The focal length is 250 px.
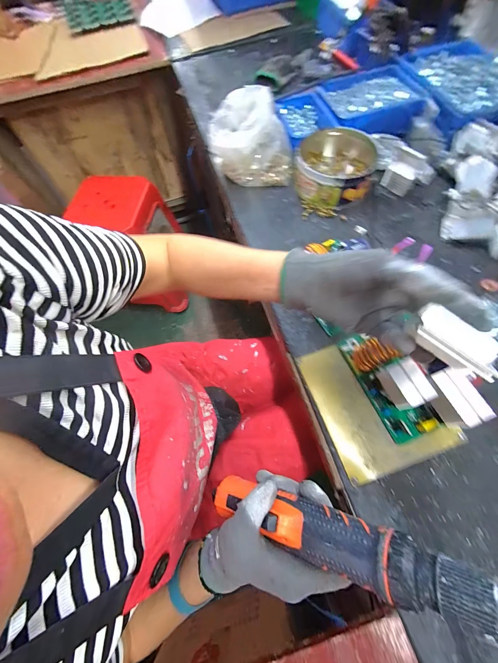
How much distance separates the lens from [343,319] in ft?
0.797

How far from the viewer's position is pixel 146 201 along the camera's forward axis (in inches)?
41.75

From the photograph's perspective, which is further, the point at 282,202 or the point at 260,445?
the point at 282,202

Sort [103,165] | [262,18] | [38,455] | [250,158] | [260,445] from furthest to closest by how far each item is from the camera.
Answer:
[103,165] → [262,18] → [250,158] → [260,445] → [38,455]

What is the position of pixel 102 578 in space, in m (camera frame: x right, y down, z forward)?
(-0.106, 0.178, 0.181)

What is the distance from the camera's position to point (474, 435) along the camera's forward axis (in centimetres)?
32.1

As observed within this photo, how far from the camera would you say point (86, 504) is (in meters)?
0.185

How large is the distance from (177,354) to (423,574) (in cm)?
46.6

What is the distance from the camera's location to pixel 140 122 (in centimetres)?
111.5

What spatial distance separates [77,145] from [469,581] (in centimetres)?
165.2

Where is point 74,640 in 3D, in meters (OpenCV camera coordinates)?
(-0.113, 0.200, 0.162)

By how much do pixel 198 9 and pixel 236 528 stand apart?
1435 millimetres

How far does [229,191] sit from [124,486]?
0.549m

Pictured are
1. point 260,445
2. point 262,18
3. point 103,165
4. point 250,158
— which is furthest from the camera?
point 103,165

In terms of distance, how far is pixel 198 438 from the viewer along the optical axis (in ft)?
1.038

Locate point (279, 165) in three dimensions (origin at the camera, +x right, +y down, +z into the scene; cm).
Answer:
(6.5, -35.2, 53.1)

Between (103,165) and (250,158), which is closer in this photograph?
(250,158)

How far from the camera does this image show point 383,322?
0.238 metres

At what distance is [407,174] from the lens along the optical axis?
0.478m

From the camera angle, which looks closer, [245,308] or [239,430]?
[239,430]

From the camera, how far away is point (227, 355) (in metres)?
0.517

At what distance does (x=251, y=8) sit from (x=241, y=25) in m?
0.105

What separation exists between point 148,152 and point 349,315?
1.443 metres
